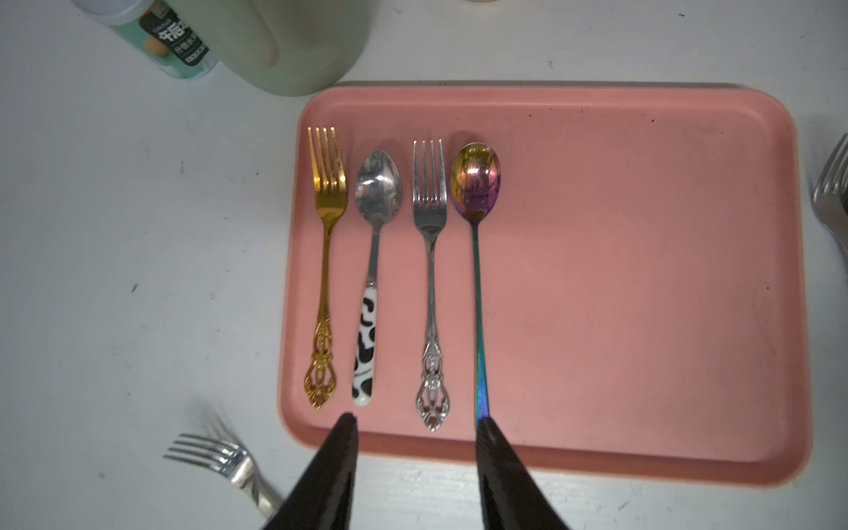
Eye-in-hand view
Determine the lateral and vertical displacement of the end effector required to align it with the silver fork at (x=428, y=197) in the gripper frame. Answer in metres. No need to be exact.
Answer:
Move the gripper 0.01 metres right and 0.02 metres up.
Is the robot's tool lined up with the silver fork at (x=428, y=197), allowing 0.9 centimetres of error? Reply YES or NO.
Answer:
NO
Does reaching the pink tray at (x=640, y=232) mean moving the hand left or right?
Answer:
The answer is right.
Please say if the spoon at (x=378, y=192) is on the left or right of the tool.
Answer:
left
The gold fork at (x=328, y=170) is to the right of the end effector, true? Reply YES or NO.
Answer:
NO
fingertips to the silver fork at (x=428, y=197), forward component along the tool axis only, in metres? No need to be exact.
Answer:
Estimated 0.17 metres.
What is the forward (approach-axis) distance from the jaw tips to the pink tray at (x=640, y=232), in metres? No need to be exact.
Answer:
Roughly 0.15 metres ahead of the tips.
